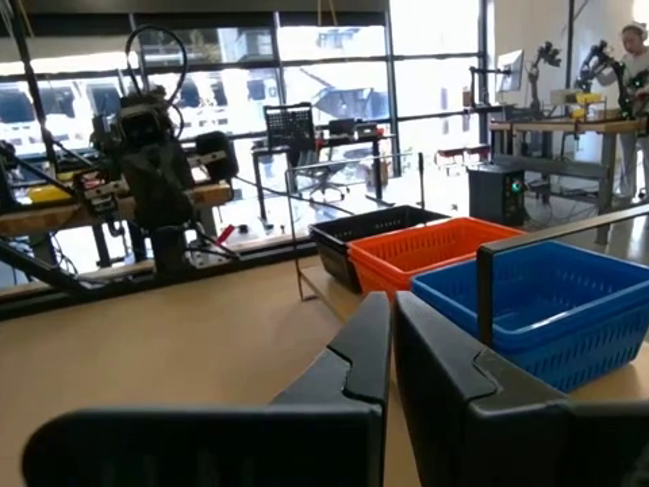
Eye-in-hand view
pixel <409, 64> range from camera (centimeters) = 371.9
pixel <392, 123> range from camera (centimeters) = 378.2
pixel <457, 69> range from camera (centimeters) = 385.0
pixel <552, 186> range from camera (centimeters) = 355.2
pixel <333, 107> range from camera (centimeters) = 362.8
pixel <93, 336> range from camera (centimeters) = 57.3
